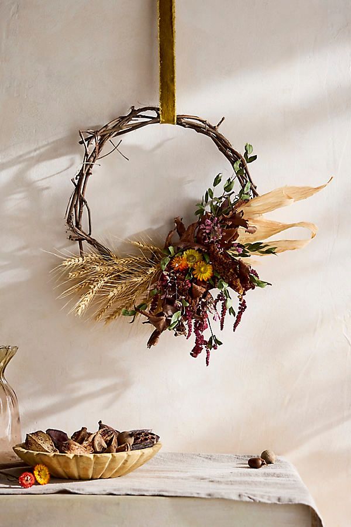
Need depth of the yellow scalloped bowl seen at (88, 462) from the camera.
58.0 inches
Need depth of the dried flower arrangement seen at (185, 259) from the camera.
65.3 inches
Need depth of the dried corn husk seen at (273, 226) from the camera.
66.2 inches
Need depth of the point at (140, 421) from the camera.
68.0 inches
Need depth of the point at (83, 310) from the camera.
68.3 inches
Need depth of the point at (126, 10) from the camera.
70.3 inches
